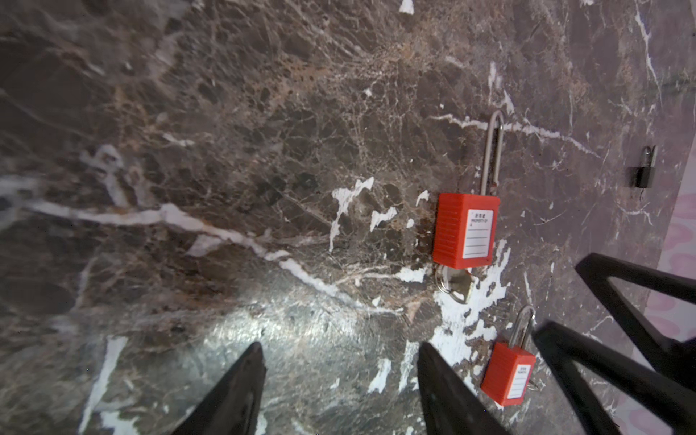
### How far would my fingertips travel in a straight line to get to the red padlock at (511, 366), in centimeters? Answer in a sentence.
From the fingertips, the distance to the red padlock at (511, 366) comes to 20.9 centimeters.

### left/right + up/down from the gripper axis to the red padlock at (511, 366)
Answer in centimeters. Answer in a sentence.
The alignment correction needed for the red padlock at (511, 366) in the gripper's own frame is 15.5 centimeters to the right and 11.9 centimeters down.

